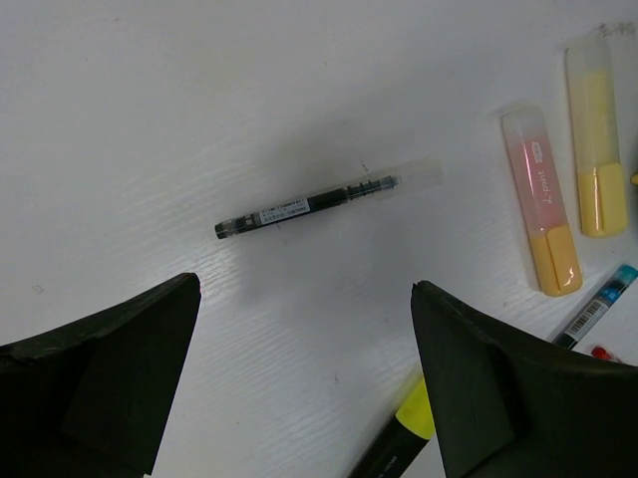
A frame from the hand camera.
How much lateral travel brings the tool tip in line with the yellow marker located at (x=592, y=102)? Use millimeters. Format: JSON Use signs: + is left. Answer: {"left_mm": -170}
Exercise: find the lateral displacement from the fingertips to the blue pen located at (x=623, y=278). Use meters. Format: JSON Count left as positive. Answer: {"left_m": -0.20}
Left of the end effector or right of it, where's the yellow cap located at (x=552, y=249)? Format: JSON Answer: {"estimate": "right"}
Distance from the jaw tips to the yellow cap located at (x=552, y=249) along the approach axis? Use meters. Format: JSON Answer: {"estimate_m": 0.07}
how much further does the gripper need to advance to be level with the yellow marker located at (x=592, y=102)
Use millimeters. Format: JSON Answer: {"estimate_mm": 134}
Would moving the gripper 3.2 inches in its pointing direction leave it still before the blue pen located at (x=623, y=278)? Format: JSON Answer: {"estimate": false}
